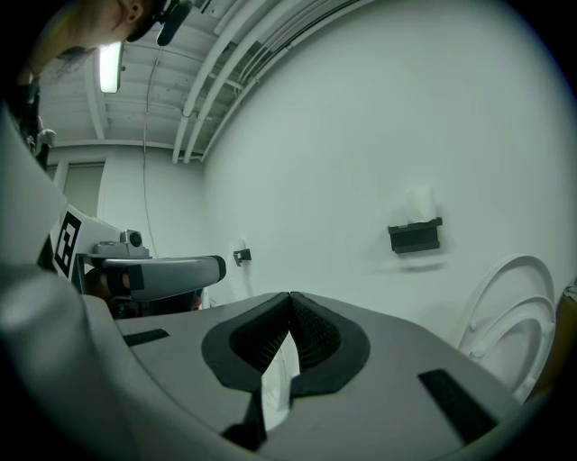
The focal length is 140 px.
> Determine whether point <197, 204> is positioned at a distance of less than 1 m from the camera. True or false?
false
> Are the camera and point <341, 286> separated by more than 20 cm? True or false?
true
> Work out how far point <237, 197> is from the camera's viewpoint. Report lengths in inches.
47.0 in.
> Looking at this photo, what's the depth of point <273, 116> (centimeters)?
Roughly 81.8 cm.
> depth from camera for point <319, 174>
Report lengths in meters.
Close to 0.636 m.
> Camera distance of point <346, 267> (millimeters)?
Approximately 578 mm.
